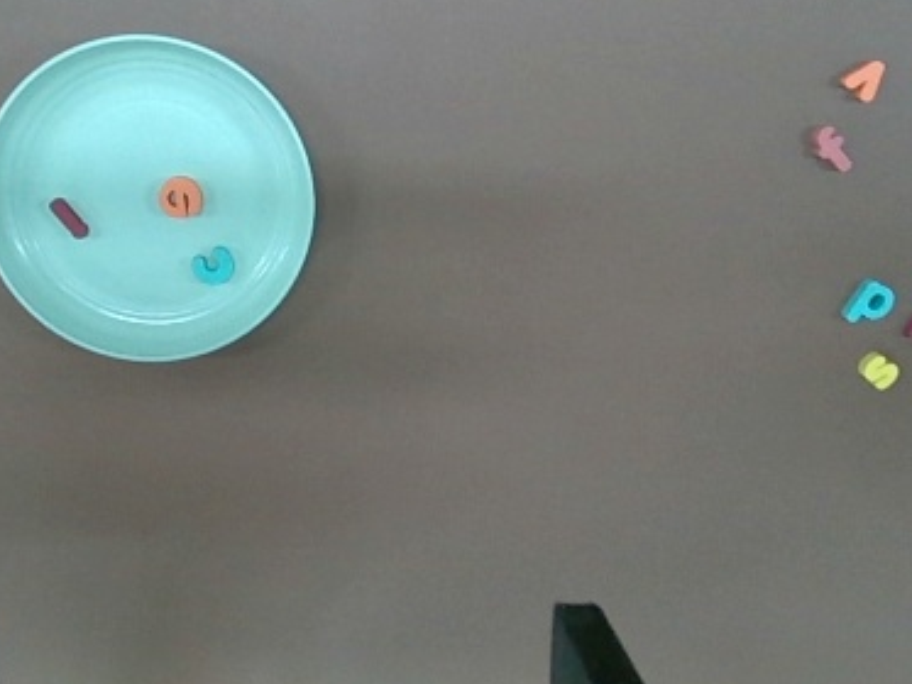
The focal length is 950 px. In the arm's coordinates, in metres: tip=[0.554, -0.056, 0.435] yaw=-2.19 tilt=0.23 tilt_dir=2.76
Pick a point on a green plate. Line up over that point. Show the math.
Green plate: at (118, 116)
Spot straight below the gripper: (277, 153)
Offset right in the picture ≈ -0.093 m
Offset up in the picture ≈ 0.024 m
Picture right, in the arm's axes = (cos(yaw), sin(yaw)) = (cos(-2.19), sin(-2.19)) = (-0.580, -0.814)
Picture up, in the arm's axes = (-sin(yaw), cos(yaw)) = (0.814, -0.580)
Move = offset right × picture right + offset up × picture up = -0.093 × (-0.580, -0.814) + 0.024 × (0.814, -0.580) = (0.073, 0.062) m
New position = tip + move = (0.554, -0.056) + (0.073, 0.062) = (0.627, 0.006) m
Length of the move = √(0.073² + 0.062²) = 0.096 m
Lined up before the move (within 0.02 m)? 0.096 ≥ 0.02, so no
